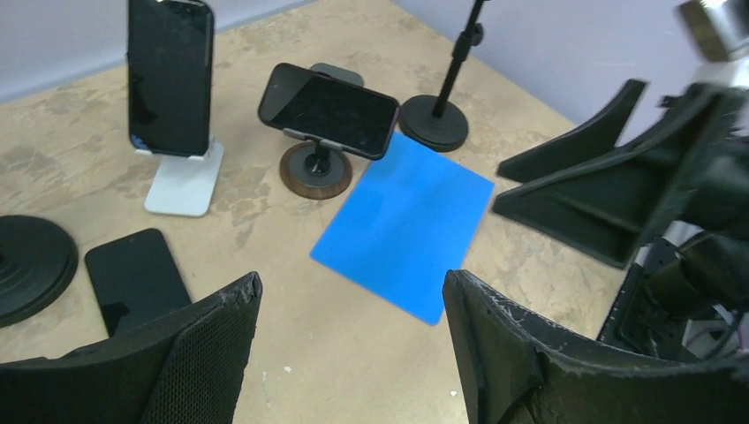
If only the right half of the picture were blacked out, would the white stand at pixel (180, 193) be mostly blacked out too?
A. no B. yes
A. no
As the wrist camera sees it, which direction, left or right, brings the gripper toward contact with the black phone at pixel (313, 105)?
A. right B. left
B. left
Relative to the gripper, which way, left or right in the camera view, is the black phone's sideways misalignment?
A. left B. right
A. left
